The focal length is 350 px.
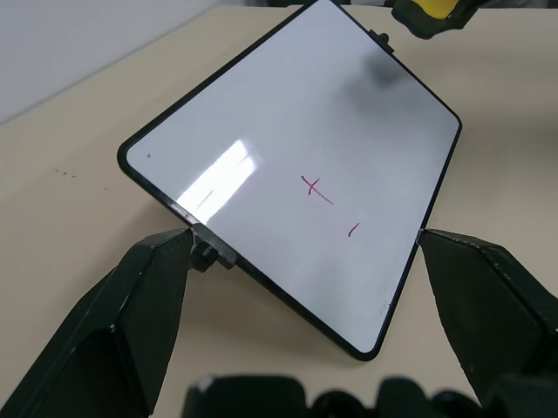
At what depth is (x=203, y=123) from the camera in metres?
0.220

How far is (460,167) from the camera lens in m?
0.322

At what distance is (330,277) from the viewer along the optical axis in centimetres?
21.9

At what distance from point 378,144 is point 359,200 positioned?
2.50 inches

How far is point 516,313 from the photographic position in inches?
2.48

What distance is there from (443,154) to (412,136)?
0.122ft

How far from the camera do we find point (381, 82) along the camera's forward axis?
0.324 meters

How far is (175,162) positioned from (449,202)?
0.749 feet

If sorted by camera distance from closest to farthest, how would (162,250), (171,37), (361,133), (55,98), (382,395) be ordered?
(382,395), (162,250), (361,133), (55,98), (171,37)

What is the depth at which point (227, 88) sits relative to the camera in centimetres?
23.8

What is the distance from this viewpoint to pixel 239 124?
0.231m

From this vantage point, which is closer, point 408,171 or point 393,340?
point 393,340

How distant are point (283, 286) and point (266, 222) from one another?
0.132 ft

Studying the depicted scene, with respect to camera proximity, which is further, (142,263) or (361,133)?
(361,133)

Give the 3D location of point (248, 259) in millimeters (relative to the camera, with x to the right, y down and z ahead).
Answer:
(-18, 28, 199)

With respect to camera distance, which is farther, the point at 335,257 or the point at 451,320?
the point at 335,257

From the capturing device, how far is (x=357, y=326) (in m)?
0.214

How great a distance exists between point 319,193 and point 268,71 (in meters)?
0.103

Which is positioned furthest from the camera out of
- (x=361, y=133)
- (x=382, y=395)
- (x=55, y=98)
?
(x=55, y=98)

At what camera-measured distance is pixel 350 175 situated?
10.20 inches

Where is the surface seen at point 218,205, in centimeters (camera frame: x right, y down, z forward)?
(-3.6, -0.3, 20.4)

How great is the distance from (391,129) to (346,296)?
162 millimetres

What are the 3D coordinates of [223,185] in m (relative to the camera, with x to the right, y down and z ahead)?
(-0.034, -0.015, 0.210)
